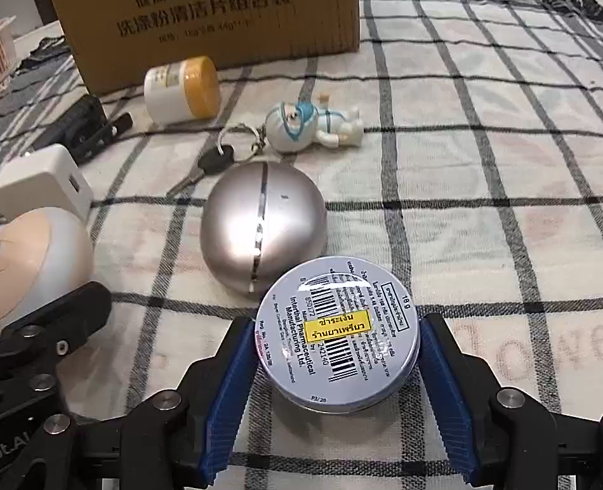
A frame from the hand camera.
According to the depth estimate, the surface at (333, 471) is 4.5 inches from the camera.
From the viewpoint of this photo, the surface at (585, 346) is 4.8 inches away.
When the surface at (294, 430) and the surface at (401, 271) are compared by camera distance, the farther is the surface at (401, 271).
